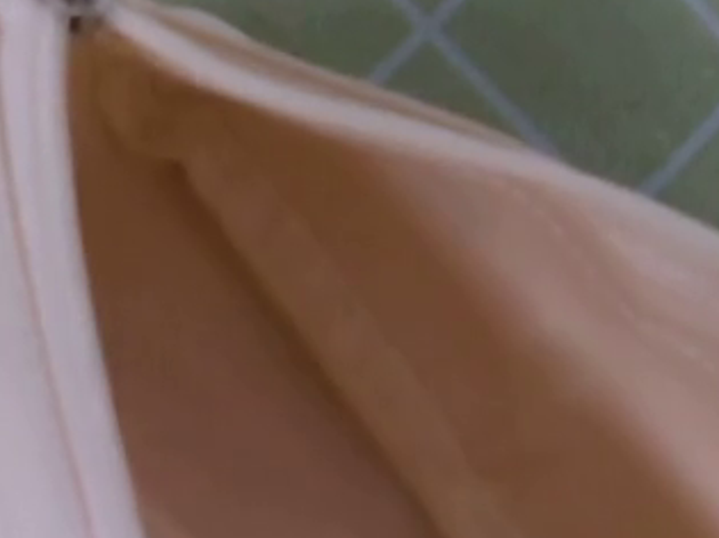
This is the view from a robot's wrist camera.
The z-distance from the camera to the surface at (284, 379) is 22.4 cm.
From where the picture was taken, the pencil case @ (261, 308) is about 22.5 cm away.
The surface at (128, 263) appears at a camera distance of 22.0 cm.
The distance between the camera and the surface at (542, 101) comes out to 25.9 cm.
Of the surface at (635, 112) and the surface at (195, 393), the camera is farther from the surface at (635, 112).
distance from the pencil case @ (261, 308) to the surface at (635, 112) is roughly 8.5 cm
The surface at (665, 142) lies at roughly 26.4 cm from the camera.
